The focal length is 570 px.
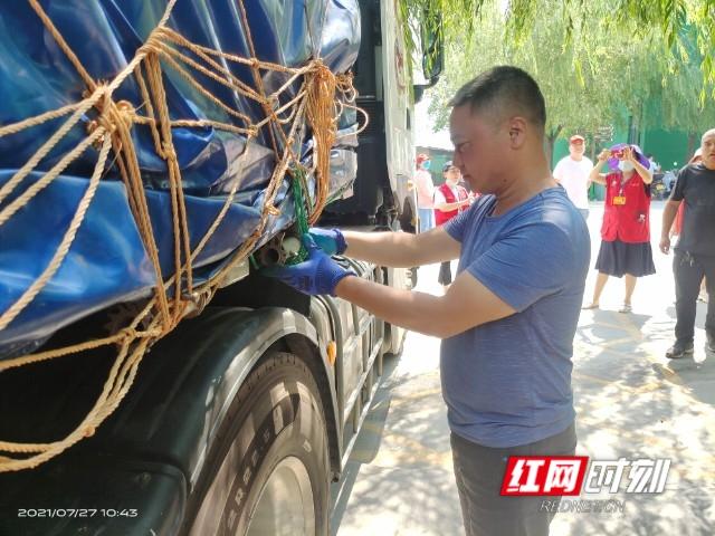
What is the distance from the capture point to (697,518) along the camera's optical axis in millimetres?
2584

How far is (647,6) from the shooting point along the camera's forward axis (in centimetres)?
334

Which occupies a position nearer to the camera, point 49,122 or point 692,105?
point 49,122

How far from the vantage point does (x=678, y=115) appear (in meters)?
20.3

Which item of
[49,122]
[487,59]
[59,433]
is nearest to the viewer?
[49,122]

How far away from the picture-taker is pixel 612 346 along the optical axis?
4953 millimetres

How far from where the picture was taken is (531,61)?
37.8 feet

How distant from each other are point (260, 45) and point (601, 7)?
12.3 feet

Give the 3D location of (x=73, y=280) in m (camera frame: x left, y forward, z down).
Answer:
(0.36, 0.73, 0.02)

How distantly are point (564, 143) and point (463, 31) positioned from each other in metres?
24.3

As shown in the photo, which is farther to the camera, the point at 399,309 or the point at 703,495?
the point at 703,495

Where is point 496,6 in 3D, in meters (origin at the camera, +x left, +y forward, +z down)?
(-1.36, 5.63, -2.57)

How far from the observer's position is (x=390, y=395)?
411cm

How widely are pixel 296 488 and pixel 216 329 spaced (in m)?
0.59

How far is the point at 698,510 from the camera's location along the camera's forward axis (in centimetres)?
264

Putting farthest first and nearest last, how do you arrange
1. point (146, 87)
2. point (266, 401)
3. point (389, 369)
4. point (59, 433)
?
point (389, 369), point (266, 401), point (59, 433), point (146, 87)

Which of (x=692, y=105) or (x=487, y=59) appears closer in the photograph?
(x=487, y=59)

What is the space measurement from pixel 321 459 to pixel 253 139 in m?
1.06

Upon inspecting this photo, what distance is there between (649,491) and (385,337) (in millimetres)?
1804

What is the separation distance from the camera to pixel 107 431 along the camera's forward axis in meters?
1.15

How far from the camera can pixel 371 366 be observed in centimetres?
318

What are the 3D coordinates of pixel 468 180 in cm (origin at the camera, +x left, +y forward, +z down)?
(-32, 167, -26)

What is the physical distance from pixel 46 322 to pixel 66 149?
238 millimetres
